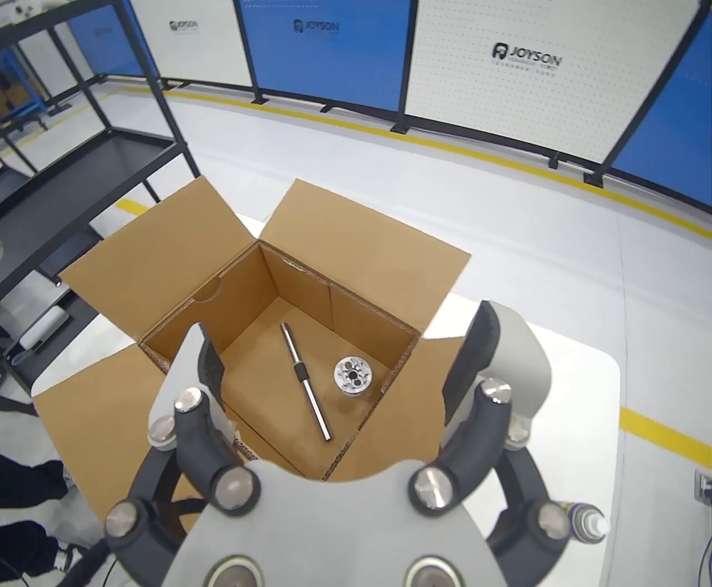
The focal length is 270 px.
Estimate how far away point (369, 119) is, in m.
2.32
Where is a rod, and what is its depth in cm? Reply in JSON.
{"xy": [305, 383], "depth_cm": 45.2}
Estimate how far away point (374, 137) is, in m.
2.16
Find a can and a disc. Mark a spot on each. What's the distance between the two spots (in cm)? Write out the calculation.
Can: at (583, 522), depth: about 28.2 cm
Disc: at (350, 378), depth: about 41.1 cm
Gap across the image: about 30.1 cm
Depth gap = 41.1 - 28.2 = 12.9 cm
Total distance = sqrt(gap across the image^2 + depth gap^2) = sqrt(30.1^2 + 12.9^2) = 32.7 cm
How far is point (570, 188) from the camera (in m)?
1.79
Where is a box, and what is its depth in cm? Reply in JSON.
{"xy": [345, 234], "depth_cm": 39.4}
